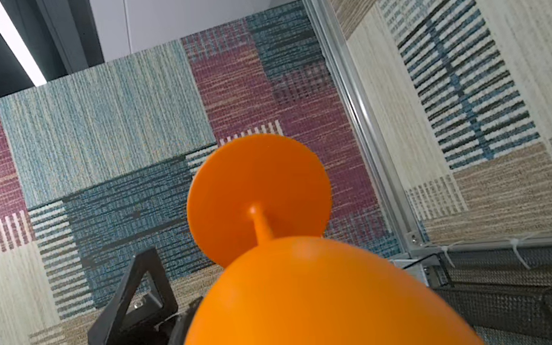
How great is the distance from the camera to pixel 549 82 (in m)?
0.591

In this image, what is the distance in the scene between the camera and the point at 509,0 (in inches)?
23.72

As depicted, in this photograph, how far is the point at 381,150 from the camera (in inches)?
35.58

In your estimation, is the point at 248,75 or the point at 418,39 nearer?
the point at 418,39

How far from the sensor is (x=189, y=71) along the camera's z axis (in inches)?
33.33

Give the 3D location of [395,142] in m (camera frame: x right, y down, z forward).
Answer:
(0.211, -0.045, 0.875)

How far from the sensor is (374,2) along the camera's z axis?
0.809 m

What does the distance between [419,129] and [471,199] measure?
0.451 feet

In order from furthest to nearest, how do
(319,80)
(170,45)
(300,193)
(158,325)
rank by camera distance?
1. (319,80)
2. (170,45)
3. (158,325)
4. (300,193)

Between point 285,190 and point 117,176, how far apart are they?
2.190ft

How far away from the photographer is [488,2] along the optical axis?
62.6 centimetres

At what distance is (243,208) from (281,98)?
2.439 ft

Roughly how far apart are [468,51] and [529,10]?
3.68 inches

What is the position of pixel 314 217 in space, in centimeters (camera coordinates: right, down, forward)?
(1.3, 1.7, 17.0)

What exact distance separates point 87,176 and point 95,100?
14.5cm

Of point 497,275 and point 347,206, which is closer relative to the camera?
point 497,275

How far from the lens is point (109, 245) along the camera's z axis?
2.378ft

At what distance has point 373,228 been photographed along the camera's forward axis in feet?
2.928

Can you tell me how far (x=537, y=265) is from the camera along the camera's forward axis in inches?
24.15

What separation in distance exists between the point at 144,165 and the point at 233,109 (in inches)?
8.34

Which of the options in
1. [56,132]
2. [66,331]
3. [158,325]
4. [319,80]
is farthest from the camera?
[319,80]

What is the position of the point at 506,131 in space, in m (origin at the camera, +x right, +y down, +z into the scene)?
(0.293, -0.044, 0.657)

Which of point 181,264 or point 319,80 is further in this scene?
point 319,80
